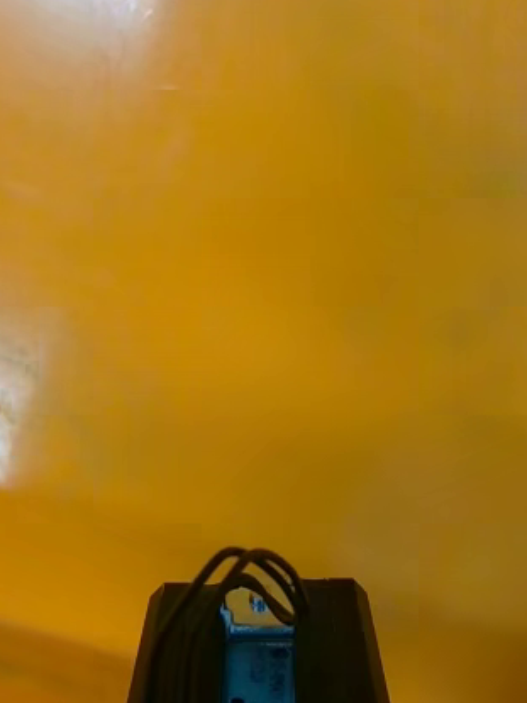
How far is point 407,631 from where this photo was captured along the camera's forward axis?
215mm

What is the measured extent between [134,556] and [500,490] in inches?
4.21

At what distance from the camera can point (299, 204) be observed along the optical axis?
155 mm

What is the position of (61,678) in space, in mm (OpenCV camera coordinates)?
(-60, 97, 206)

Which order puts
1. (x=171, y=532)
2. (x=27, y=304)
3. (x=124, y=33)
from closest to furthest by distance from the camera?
1. (x=124, y=33)
2. (x=27, y=304)
3. (x=171, y=532)

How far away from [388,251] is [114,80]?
0.075m

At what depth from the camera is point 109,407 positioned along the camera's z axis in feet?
0.582

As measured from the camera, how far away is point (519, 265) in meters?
0.163

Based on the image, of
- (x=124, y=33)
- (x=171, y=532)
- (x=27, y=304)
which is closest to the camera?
(x=124, y=33)

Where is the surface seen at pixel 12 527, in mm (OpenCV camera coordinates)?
(-71, 50, 194)

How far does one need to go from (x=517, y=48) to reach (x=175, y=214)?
86 millimetres

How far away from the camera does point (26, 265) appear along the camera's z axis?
159 mm

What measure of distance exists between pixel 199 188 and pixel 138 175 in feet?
0.047

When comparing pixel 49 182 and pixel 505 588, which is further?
pixel 505 588

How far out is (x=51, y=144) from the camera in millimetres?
147

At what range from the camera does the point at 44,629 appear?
211mm

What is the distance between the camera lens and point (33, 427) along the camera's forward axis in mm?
180

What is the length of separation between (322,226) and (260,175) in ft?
0.063

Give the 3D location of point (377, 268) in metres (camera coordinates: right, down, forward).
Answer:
(0.028, -0.021, 0.162)

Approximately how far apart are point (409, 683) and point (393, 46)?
0.194m

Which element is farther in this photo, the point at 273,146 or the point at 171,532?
the point at 171,532

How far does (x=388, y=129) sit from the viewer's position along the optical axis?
14.8 cm

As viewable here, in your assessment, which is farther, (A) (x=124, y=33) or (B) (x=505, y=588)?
(B) (x=505, y=588)
